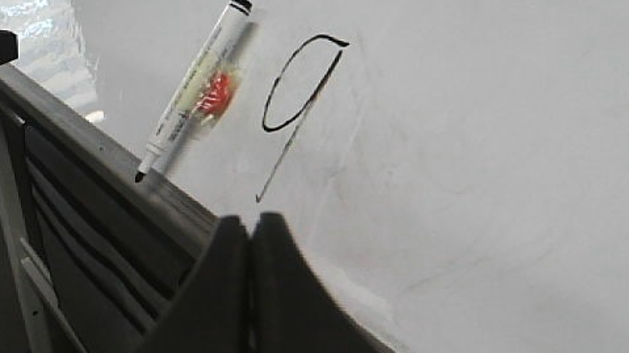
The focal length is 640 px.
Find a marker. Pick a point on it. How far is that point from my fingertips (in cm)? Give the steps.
Where the fingertips would meet: at (251, 260), depth ≈ 11.7 cm
Marker: at (226, 33), depth ≈ 42.8 cm
Forward = object depth - fingertip depth = 42.8 - 11.7 = 31.1 cm
Right of the fingertips ≈ -1.5 cm
Down from the fingertips ≈ -6.7 cm
Straight-line distance = sqrt(forward^2 + right^2 + down^2) = sqrt(31.1^2 + (-1.5)^2 + (-6.7)^2) = 31.8 cm
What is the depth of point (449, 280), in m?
0.275
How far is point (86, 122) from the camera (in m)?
0.525
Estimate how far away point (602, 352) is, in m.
0.231
